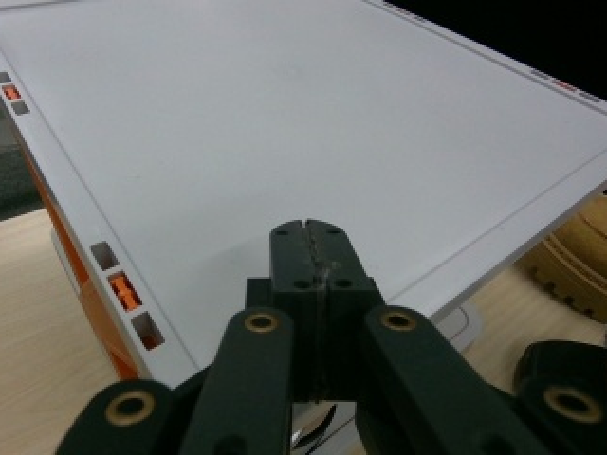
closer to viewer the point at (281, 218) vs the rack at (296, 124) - The point at (281, 218)
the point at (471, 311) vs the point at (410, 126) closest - The point at (410, 126)
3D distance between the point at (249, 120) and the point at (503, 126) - 4 inches
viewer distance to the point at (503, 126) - 7 inches
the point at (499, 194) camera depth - 6 inches
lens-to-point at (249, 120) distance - 6 inches
